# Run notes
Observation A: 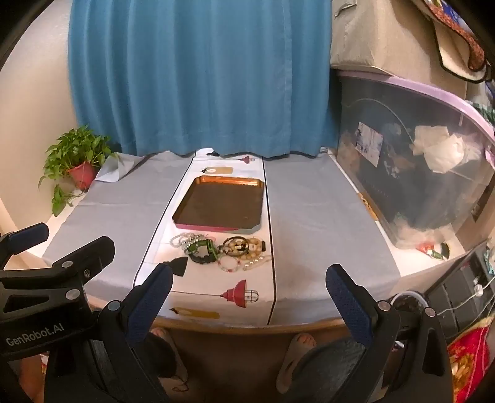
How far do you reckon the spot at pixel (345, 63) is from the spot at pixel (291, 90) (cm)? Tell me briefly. roughly 25.0 cm
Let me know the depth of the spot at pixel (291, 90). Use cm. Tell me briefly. Around 62.4 cm.
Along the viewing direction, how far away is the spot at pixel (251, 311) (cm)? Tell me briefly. 38.7 cm or so.
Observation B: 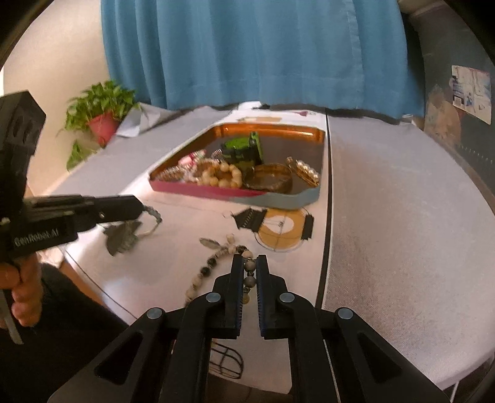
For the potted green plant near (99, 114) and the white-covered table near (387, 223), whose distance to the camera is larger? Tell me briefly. The potted green plant, it's more distant.
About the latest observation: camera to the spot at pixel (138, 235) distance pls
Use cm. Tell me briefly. 18.9 cm from the camera.
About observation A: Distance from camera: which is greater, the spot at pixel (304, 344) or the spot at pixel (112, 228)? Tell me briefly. The spot at pixel (304, 344) is the more distant one.
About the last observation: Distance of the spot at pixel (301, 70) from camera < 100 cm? yep
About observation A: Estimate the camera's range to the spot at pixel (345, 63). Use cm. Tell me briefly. 42.6 cm.
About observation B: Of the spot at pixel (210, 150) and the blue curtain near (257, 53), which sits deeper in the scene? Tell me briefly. The blue curtain near (257, 53) is the more distant one.
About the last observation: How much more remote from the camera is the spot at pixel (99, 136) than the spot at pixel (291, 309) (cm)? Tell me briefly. About 51.0 cm further away.
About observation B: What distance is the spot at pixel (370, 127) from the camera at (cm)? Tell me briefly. Depth: 39.8 cm.
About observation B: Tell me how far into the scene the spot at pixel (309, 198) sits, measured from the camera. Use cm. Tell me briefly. 19.0 cm or so.
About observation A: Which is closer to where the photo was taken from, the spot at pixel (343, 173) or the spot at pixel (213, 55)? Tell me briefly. The spot at pixel (213, 55) is in front.
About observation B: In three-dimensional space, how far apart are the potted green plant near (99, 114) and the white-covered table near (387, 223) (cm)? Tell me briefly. It's about 94.6 cm.
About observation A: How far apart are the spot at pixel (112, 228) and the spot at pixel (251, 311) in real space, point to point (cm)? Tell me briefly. About 49.3 cm.
